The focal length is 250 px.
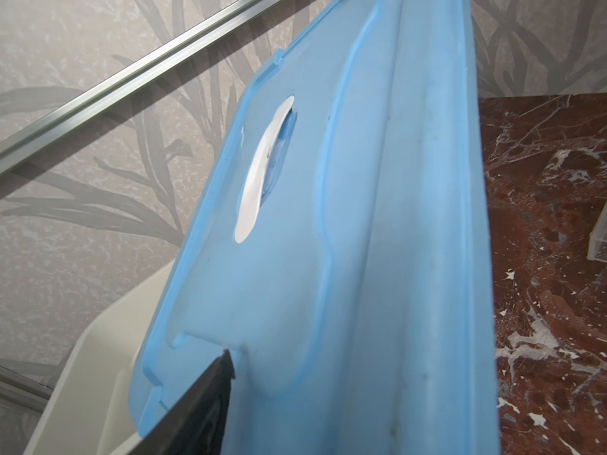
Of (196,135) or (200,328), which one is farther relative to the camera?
(196,135)

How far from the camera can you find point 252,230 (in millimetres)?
156

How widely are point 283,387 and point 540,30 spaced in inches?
31.04

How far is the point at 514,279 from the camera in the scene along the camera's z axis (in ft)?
0.963

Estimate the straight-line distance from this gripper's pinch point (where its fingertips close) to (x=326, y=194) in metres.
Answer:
0.069

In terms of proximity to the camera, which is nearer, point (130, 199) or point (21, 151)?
point (21, 151)

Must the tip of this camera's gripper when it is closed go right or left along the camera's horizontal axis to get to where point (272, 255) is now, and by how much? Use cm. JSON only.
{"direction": "left", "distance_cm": 1.8}

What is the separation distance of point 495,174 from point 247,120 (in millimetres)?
417

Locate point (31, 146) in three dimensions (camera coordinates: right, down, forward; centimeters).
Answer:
(-40.4, -11.2, 39.8)

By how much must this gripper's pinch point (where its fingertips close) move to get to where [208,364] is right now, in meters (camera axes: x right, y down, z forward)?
(-0.049, 0.010, 0.030)

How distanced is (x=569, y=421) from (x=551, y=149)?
0.384m

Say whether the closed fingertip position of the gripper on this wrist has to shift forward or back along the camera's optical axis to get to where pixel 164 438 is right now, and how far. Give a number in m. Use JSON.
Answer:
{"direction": "back", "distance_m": 0.032}

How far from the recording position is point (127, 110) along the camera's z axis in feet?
1.506

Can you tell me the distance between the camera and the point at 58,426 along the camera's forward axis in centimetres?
25.3

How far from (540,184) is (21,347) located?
0.941 meters

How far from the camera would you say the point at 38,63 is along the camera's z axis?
15.79 inches

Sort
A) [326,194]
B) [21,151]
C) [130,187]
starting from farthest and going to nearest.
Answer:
[130,187] → [21,151] → [326,194]

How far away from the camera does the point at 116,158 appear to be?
0.475 meters

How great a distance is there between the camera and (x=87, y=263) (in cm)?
51.0

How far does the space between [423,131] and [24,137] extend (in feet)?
1.803

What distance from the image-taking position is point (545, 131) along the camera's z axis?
43.0cm

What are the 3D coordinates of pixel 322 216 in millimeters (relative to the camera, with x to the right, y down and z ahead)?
(8, -4, 111)

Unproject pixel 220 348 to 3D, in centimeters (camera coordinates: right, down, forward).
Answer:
(-3.9, 5.4, 12.4)

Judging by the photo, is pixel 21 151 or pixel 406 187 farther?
pixel 21 151

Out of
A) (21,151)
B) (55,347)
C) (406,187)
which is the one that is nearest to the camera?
(406,187)

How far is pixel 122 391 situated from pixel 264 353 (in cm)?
33.4

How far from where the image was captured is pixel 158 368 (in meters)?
0.160
